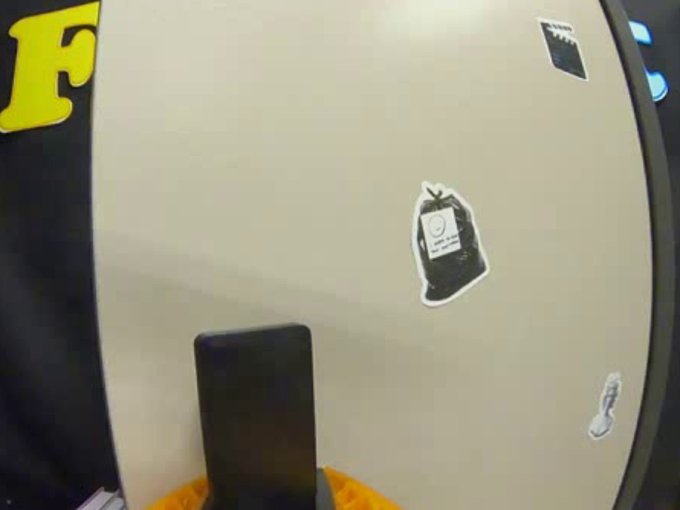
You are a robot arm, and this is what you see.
In this image, the depth of the point at (667, 400) is roughly 89.2cm.
The scene depth at the point at (3, 437) is 78.3cm.
By my estimate, the point at (46, 145) is 79.8cm from the camera.
